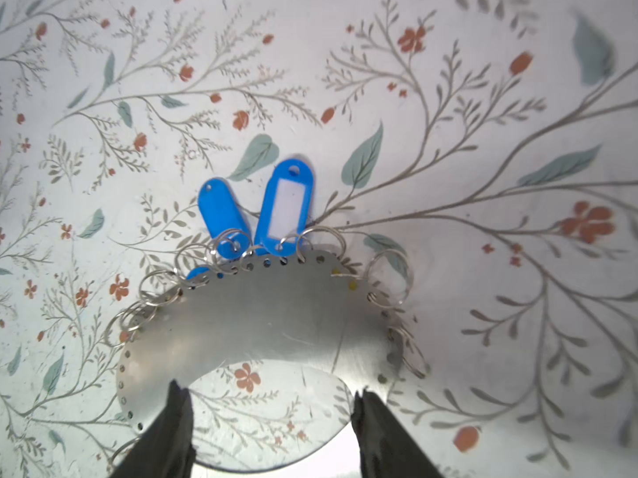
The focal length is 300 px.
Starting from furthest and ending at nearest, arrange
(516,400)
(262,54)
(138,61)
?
1. (138,61)
2. (262,54)
3. (516,400)

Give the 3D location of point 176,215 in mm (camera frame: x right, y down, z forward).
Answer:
(-91, -14, 176)

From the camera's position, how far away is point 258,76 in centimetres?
17.2

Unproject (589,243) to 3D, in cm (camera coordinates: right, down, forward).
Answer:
(10.3, 0.2, 13.1)

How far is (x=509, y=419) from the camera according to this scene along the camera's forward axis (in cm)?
13.0

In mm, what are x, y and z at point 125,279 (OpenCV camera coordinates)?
(-129, 25, 180)

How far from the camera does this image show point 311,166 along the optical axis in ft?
0.52

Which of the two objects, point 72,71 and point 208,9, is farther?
point 72,71

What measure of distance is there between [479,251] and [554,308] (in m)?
0.03

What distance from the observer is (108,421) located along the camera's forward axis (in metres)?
0.17

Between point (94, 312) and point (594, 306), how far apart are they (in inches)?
10.41

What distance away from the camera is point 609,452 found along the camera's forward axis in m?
0.12

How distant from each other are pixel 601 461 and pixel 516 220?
0.285 feet

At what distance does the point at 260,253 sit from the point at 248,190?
36mm

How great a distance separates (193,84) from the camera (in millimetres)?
182

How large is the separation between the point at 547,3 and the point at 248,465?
0.25m

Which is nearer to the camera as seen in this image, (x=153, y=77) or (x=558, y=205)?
(x=558, y=205)

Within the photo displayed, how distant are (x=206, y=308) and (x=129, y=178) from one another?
0.345 ft

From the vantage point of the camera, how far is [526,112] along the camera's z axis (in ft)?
0.46

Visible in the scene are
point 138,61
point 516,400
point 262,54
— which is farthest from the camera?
point 138,61

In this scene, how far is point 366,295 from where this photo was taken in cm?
14.5

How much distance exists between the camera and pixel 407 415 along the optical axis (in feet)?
0.45
